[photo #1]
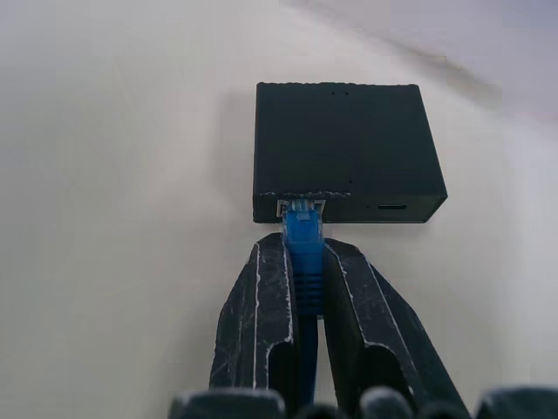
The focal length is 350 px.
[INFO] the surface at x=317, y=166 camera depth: 0.099 m
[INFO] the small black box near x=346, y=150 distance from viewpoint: 0.101 m
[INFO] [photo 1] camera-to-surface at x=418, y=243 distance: 0.116 m
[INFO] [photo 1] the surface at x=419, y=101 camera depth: 0.112 m
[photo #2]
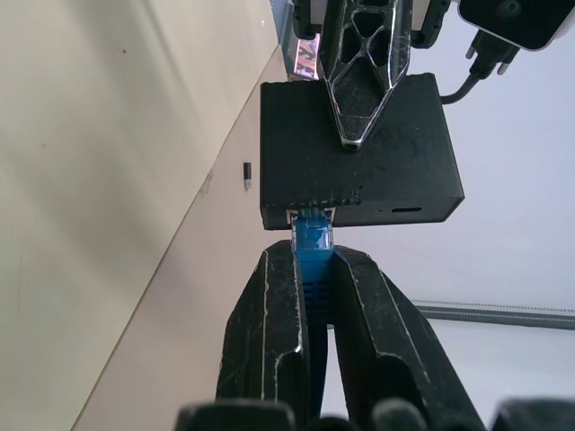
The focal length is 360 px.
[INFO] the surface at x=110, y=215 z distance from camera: 0.245 m
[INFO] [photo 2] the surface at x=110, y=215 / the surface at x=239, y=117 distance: 0.273 m
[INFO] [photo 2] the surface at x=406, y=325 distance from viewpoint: 0.063 m
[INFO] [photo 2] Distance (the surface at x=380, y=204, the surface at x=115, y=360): 0.228 m
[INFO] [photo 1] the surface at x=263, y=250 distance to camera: 0.082 m
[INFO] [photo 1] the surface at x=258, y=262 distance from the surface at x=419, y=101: 0.078 m
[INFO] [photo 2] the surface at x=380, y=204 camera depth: 0.109 m
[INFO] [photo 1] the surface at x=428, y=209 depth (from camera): 0.110 m
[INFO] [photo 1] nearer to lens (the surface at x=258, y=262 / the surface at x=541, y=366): the surface at x=258, y=262
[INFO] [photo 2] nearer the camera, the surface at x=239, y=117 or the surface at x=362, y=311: the surface at x=362, y=311
